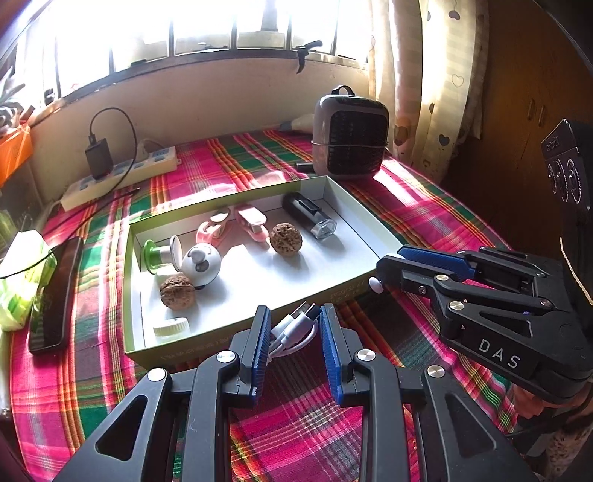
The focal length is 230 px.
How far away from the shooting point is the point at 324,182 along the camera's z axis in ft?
0.94

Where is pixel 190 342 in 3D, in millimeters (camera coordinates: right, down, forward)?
(-67, 63, 126)

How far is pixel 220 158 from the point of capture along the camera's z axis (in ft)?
1.31

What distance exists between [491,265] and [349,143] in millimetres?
250

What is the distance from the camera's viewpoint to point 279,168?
373 mm

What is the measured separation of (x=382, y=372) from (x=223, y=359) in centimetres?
5.6

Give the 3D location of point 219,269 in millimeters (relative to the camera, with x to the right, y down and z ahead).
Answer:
(-65, 24, 189)

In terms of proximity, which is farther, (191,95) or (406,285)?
(191,95)

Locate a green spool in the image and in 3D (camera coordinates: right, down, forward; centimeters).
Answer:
[153, 256], at (-13.0, 1.3, 18.2)

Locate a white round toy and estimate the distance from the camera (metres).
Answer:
[202,263], 0.185 metres

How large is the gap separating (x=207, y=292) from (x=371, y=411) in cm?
16.9

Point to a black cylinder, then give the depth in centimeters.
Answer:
(308, 214), 24.4 centimeters

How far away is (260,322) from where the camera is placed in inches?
3.91

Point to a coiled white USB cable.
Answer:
(294, 329)

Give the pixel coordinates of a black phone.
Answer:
(55,293)

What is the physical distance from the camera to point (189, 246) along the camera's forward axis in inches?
8.85

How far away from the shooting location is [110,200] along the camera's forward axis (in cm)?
29.1

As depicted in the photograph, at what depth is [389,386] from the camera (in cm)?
5.8

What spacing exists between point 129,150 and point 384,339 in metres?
0.57

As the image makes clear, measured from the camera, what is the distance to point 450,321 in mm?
77

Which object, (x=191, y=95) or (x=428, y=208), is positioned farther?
(x=191, y=95)

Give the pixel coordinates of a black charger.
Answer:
(99,159)

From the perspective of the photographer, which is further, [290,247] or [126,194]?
[126,194]
